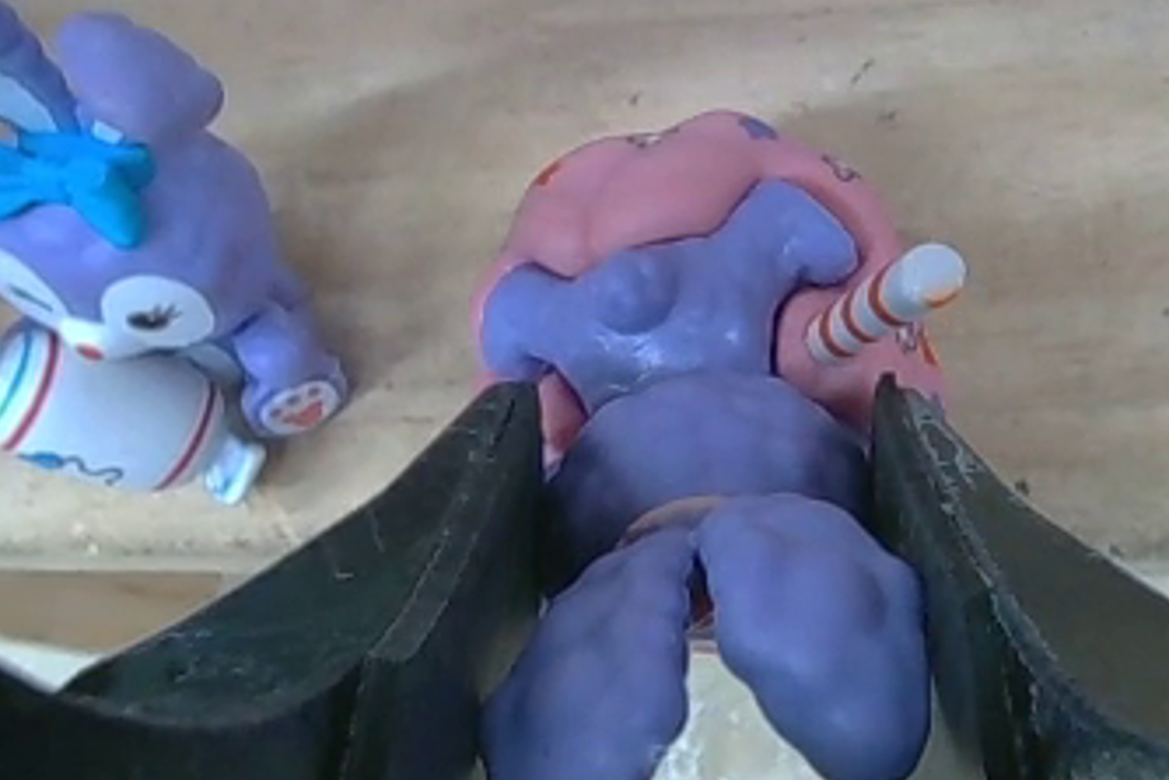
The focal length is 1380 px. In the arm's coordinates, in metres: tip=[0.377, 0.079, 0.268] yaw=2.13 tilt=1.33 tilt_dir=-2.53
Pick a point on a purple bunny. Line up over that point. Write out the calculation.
Purple bunny: at (113, 222)
Where the gripper would land: (708, 417)
Gap right in the image: about -0.064 m
Gap up in the image: about 0.021 m
Image right, in the arm's axes = (cos(yaw), sin(yaw)) = (cos(2.13), sin(2.13)) = (-0.531, 0.848)
Image up, in the arm's axes = (-sin(yaw), cos(yaw)) = (-0.848, -0.531)
Move = gap right * image right + gap up * image up = -0.064 * (-0.531, 0.848) + 0.021 * (-0.848, -0.531) = (0.016, -0.065) m
Target = tip + move = (0.377, 0.079) + (0.016, -0.065) = (0.393, 0.014) m
Length of the move = sqrt(0.016^2 + (-0.065)^2) = 0.067 m
Lined up to begin with (within 0.02 m)? 0.067 >= 0.02, so no
